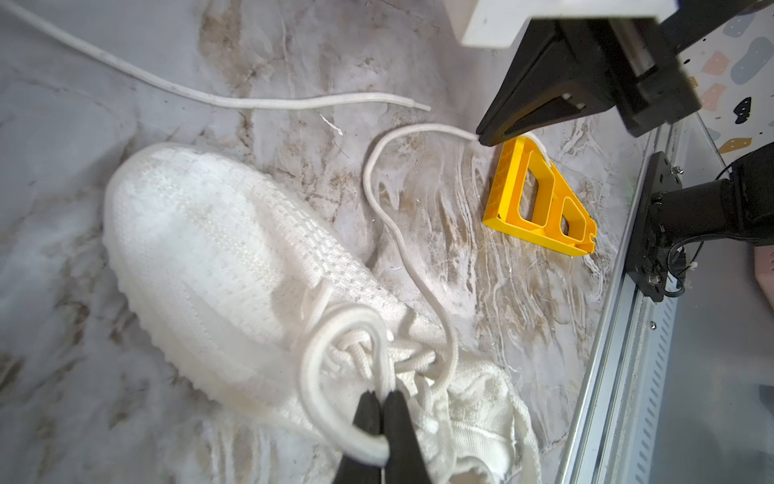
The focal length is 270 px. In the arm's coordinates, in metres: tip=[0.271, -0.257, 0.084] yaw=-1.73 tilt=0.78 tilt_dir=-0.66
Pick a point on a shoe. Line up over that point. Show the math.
Shoe: at (238, 273)
Spot straight below the gripper: (364, 393)
Offset right in the image ~ -0.050 m
Offset up in the image ~ 0.045 m
Image right, in the arm's axes = (cos(yaw), sin(yaw)) = (cos(-1.73), sin(-1.73)) = (-0.159, -0.987)
Image up, in the arm's axes = (-sin(yaw), cos(yaw)) = (0.987, -0.159)
Move = offset right * image right + offset up * image up = -0.050 * (-0.159, -0.987) + 0.045 * (0.987, -0.159) = (0.052, 0.042) m
New position = tip + move = (0.271, -0.257) + (0.052, 0.042) = (0.323, -0.215) m
Distance to move = sqrt(0.052**2 + 0.042**2) = 0.067 m
Lined up before the move (within 0.02 m)? 0.067 >= 0.02, so no
